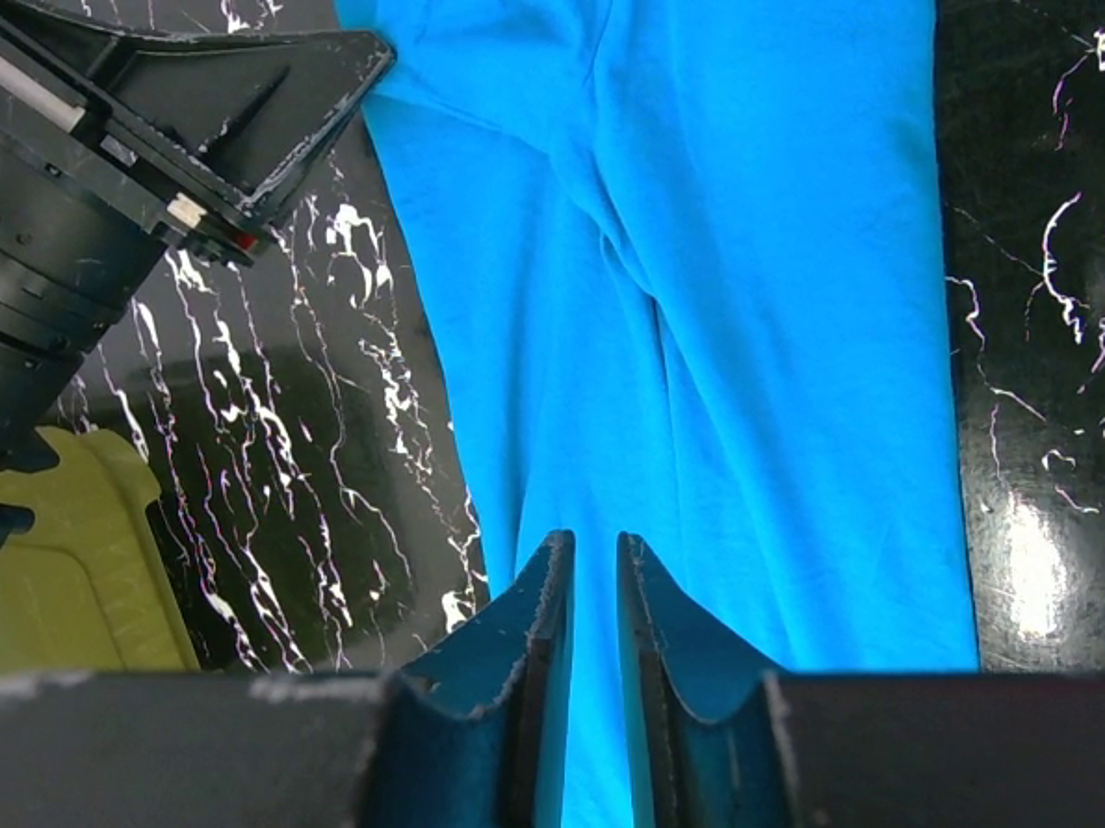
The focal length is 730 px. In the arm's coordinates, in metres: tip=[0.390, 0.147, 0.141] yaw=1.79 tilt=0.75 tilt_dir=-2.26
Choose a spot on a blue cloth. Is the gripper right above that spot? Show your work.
Blue cloth: at (665, 203)
Going straight down, the gripper lands at: (770, 418)
Gap right in the image ≈ -0.037 m
Gap up in the image ≈ 0.071 m
Image right, in the arm's axes = (cos(yaw), sin(yaw)) = (cos(1.79), sin(1.79)) = (-0.217, 0.976)
Image up, in the arm's axes = (-sin(yaw), cos(yaw)) = (-0.976, -0.217)
Move = gap right * image right + gap up * image up = -0.037 * (-0.217, 0.976) + 0.071 * (-0.976, -0.217) = (-0.061, -0.052) m
New position = tip + move = (0.390, 0.147) + (-0.061, -0.052) = (0.329, 0.095) m
Distance to move = sqrt((-0.061)^2 + (-0.052)^2) = 0.080 m
Lined up (within 0.02 m)? 0.080 >= 0.02, so no
